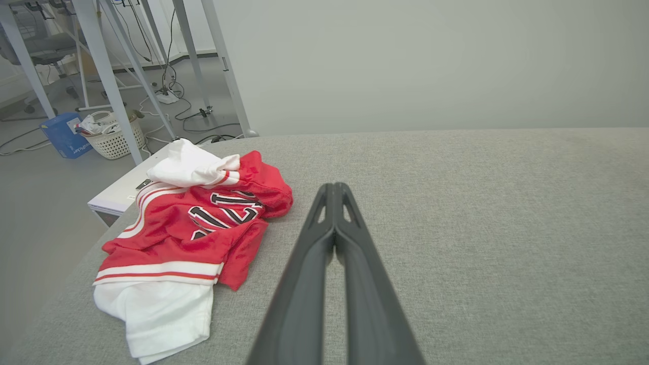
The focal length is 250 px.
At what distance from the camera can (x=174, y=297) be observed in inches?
8.35

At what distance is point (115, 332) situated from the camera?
214 millimetres

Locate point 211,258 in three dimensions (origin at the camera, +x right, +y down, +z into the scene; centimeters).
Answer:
(-10.3, 7.7, 22.4)

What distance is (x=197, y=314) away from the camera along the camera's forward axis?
8.17 inches

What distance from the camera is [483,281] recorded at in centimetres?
21.6

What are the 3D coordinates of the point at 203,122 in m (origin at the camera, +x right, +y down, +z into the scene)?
(-0.721, -0.309, 1.474)

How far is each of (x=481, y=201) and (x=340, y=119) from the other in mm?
471

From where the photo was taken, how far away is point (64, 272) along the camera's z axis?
2.356 ft

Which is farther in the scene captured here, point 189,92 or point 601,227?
point 189,92

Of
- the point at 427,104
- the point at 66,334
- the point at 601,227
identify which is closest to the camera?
the point at 66,334

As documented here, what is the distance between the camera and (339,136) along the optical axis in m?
0.46

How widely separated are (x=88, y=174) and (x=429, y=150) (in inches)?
58.74

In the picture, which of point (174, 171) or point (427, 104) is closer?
point (174, 171)

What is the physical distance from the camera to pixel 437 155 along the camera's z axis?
36.9cm

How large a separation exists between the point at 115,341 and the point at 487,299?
1.068ft

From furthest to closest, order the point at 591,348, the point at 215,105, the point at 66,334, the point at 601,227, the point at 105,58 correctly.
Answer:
the point at 215,105
the point at 105,58
the point at 601,227
the point at 66,334
the point at 591,348

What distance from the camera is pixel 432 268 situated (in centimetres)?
22.9

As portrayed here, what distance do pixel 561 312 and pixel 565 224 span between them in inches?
4.03

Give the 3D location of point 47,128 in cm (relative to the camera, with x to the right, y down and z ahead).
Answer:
(-136.8, -22.9, 115.2)

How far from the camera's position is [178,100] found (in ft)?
5.92

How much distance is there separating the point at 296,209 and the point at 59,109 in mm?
2599

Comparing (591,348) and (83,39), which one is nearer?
(591,348)

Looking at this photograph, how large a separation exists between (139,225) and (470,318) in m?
0.35
